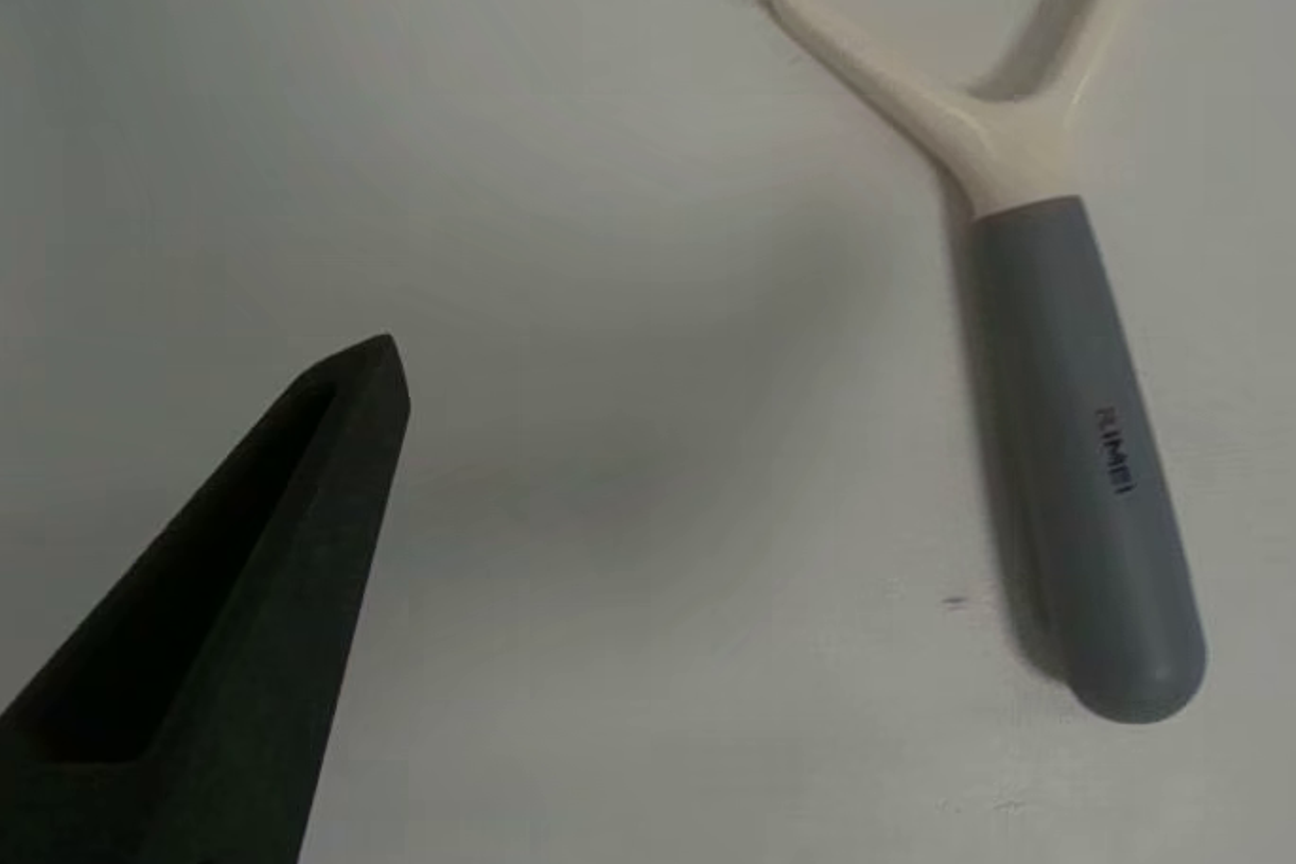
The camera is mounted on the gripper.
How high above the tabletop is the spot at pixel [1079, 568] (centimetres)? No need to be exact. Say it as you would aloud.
Two centimetres.

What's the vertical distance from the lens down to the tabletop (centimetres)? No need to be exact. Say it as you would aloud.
Twenty centimetres.

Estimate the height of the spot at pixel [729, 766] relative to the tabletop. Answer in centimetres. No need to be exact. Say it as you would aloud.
Zero centimetres.

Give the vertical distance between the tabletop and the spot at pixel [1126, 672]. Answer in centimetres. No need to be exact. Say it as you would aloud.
Two centimetres.

